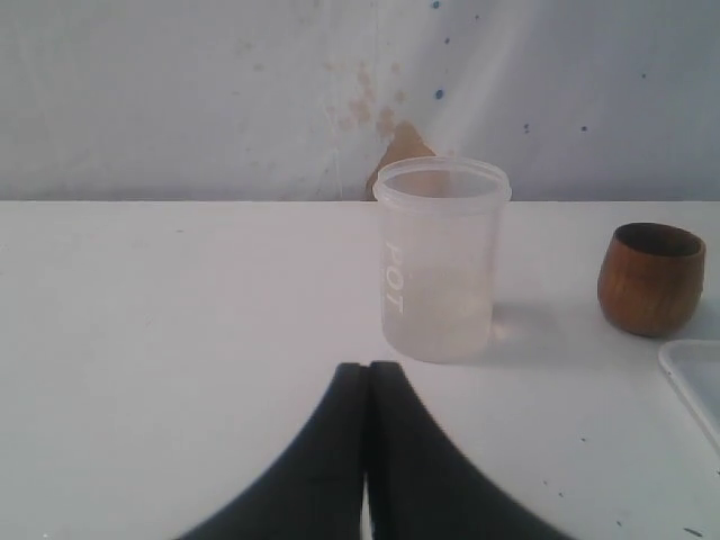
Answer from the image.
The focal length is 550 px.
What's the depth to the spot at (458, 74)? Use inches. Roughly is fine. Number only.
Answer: 26
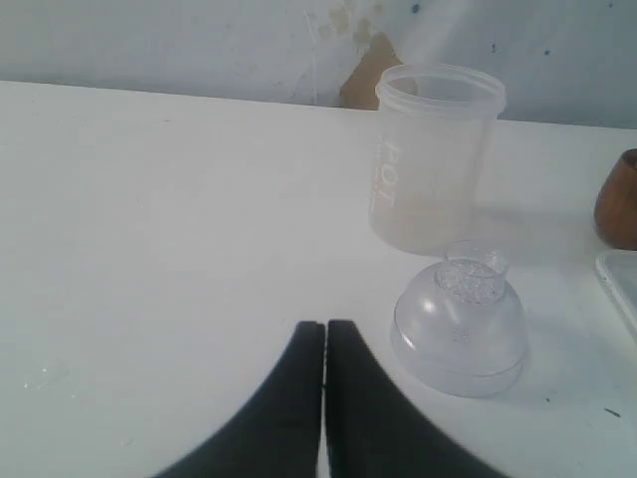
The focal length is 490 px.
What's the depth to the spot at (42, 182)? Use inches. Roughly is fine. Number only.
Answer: 20
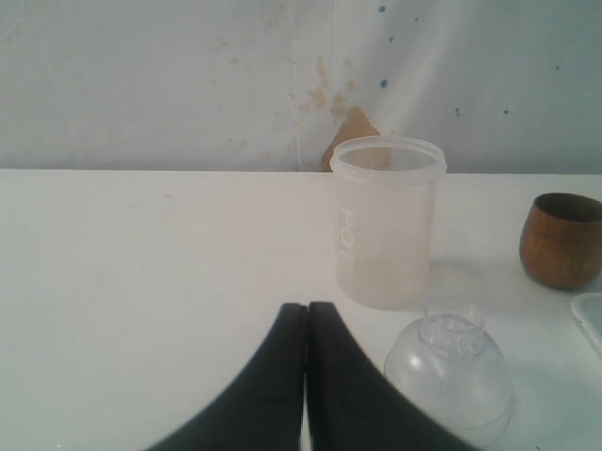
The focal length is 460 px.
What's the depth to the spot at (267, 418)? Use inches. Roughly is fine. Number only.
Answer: 3
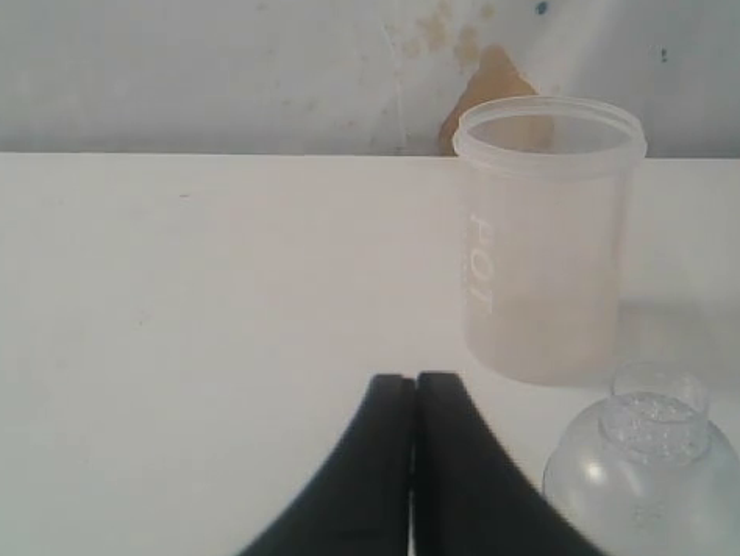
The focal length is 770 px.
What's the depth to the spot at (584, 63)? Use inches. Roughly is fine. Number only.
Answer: 26
